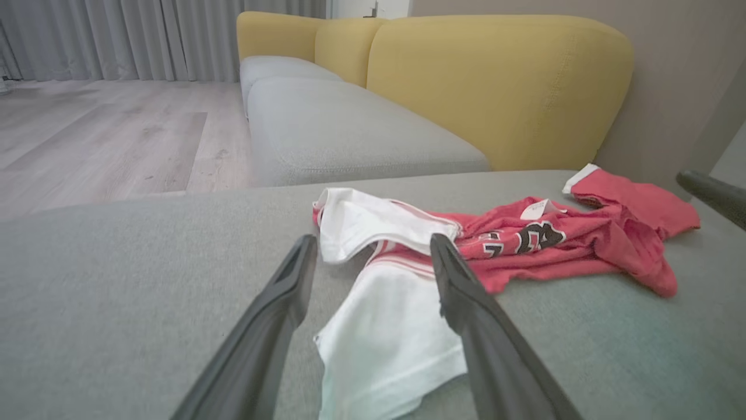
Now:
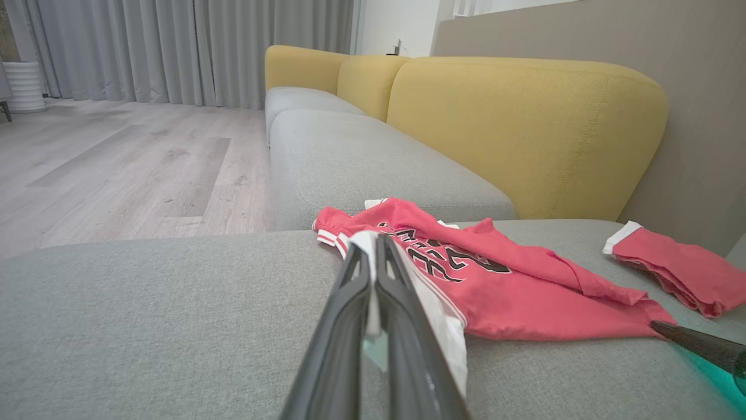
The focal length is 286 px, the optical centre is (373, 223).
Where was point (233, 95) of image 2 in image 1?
[206, 68]
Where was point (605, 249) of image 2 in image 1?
[564, 190]
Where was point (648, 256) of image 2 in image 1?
[602, 193]
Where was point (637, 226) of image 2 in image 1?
[595, 168]
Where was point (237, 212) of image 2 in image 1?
[220, 185]
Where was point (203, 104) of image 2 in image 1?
[174, 78]
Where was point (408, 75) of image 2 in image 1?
[386, 38]
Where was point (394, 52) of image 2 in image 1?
[371, 14]
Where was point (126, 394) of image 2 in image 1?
[131, 311]
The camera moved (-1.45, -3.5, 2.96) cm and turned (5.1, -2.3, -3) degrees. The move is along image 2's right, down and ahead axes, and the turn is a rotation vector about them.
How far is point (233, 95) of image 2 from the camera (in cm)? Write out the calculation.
In image 1: (206, 68)
Lens distortion: small
With the camera's turn undone = (206, 68) rotated by (-5.1, 2.3, 3) degrees = (235, 95)
Parallax in x = 235 - 233 = 2 px, too small to triangulate
Depth ~ 301.5 cm
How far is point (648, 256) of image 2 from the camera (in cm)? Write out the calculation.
In image 1: (602, 193)
Lens distortion: too large to triangulate
Depth ~ 36.4 cm
